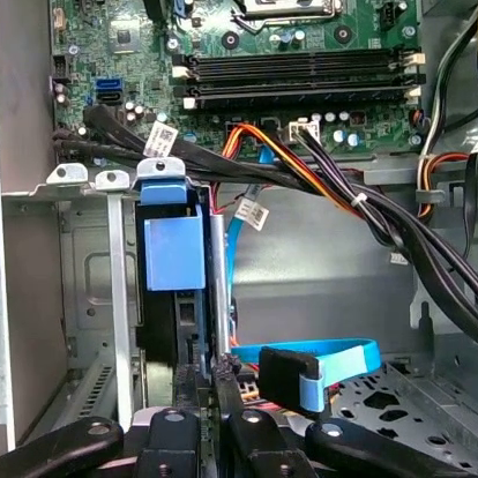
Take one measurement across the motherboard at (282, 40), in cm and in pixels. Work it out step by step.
True size ≈ 24.5 cm
Opposite edges: (52, 40), (418, 40)
Size in pixels = 418 - 52 = 366 px
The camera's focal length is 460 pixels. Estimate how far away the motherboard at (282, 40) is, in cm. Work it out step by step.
Distance from the camera = focal length × true size / size in pixels = 460 × 24.5 / 366 = 30.8 cm
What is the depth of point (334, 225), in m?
0.321
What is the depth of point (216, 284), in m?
0.176
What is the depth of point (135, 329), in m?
0.171
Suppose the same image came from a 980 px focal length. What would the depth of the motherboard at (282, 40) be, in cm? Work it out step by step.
Distance from the camera = focal length × true size / size in pixels = 980 × 24.5 / 366 = 65.6 cm
